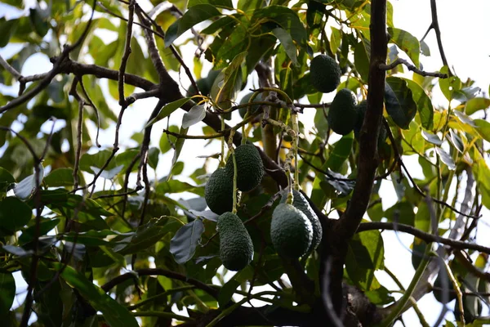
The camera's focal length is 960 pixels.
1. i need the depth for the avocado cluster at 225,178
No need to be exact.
1.6 m
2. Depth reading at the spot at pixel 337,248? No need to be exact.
1.7 m
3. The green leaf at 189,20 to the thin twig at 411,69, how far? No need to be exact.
0.5 m
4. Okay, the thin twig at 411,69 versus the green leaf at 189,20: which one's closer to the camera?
the thin twig
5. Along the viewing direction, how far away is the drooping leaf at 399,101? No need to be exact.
1.8 m
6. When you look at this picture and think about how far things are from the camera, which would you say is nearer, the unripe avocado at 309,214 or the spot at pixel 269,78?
the unripe avocado at 309,214
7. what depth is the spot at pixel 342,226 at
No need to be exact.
1.7 m
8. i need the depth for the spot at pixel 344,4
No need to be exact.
1.8 m
